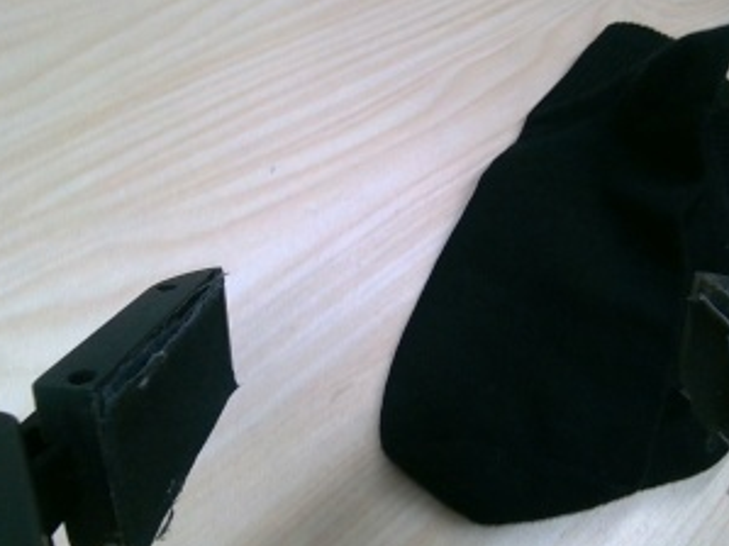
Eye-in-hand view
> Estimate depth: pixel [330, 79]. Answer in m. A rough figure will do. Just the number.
0.23
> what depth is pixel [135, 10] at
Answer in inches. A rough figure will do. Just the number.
10
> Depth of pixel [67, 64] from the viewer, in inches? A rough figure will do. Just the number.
9
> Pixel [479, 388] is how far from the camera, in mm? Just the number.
169
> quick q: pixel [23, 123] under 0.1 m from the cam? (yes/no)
no
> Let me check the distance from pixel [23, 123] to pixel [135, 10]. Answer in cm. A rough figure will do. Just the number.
8
